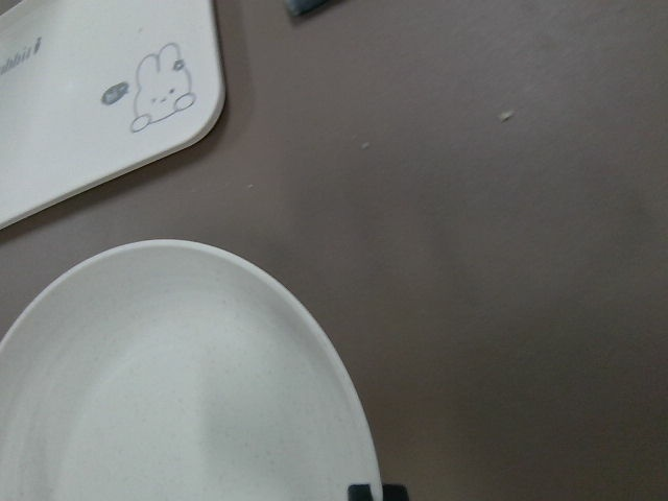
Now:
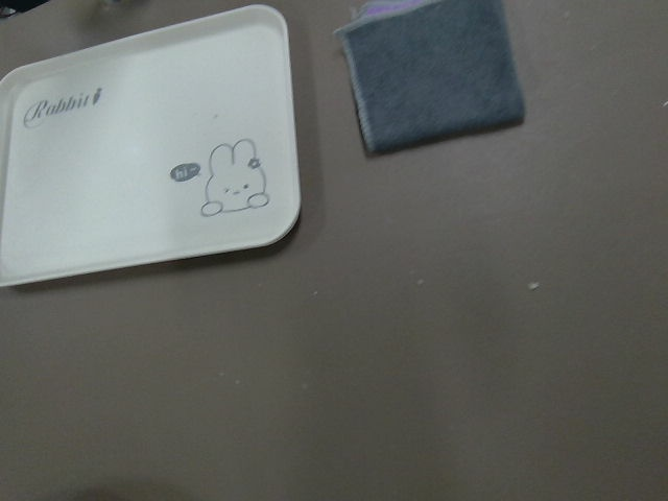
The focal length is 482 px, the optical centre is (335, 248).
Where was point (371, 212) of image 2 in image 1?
[302, 82]
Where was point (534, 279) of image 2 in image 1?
[505, 107]
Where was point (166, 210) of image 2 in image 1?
[98, 137]
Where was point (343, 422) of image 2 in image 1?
hidden
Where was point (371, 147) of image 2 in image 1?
[294, 11]
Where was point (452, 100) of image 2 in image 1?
out of view
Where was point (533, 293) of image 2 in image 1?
[507, 123]
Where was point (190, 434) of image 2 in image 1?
hidden
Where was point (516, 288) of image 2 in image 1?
[481, 124]
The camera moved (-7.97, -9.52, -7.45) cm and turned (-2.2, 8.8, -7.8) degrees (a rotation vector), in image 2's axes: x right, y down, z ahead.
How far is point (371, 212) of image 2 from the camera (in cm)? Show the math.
In image 1: (302, 82)
Lens distortion: small
Without the rotation = (302, 82) rotated by (2.2, -8.8, 7.8) degrees = (251, 49)
Parallax in y = 49 - 212 = -163 px
Pixels from centre = 49 - 248 = -199 px
Depth = (focal length · move down - pixels from centre · move ahead) / parallax = (482 · (-9.52) - (-199) · (-7.45)) / (-163) = (-4588.64 - 1482.55) / (-163) = -6071.19 / (-163) = 37.2 cm
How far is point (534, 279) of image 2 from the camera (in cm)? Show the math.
In image 1: (505, 107)
Lens distortion: small
Without the rotation = (505, 107) rotated by (2.2, -8.8, 7.8) degrees = (445, 112)
Parallax in y = 112 - 279 = -167 px
Pixels from centre = 112 - 248 = -136 px
Depth = (focal length · move down - pixels from centre · move ahead) / parallax = (482 · (-9.52) - (-136) · (-7.45)) / (-167) = (-4588.64 - 1013.2) / (-167) = -5601.84 / (-167) = 33.5 cm
